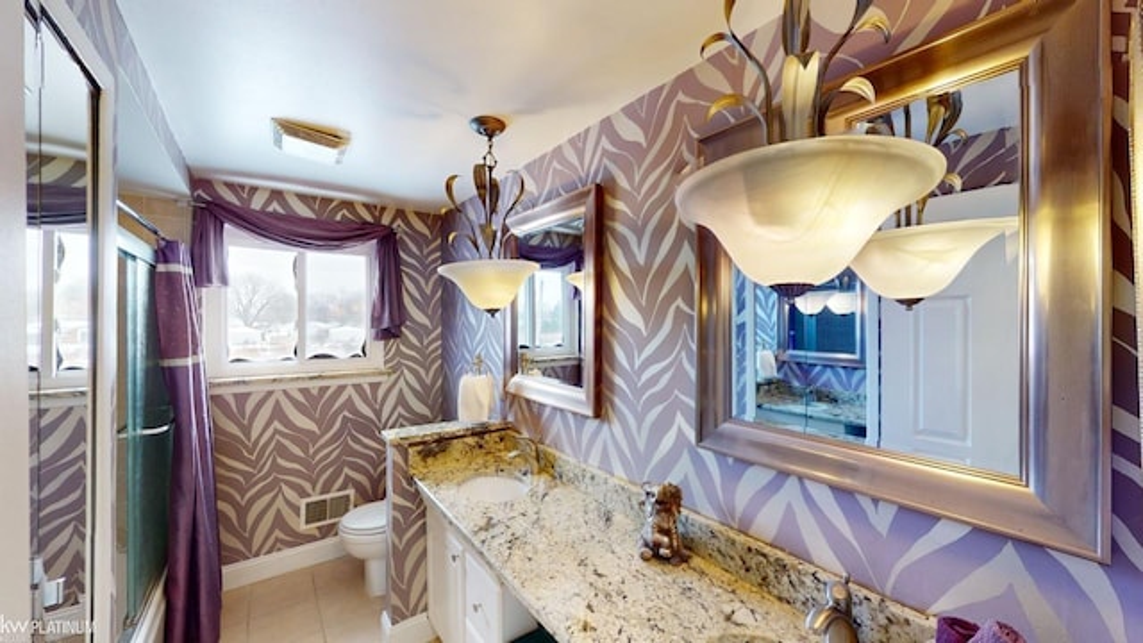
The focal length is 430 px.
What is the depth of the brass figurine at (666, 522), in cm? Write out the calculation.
Edges: (666, 482), (666, 561)
Physical size: about 23.9 cm
Size in the image = 561 - 482 = 79 px
Distance from the camera = focal length * physical size / size in the image = 430 * 23.9 / 79 = 130.1 cm
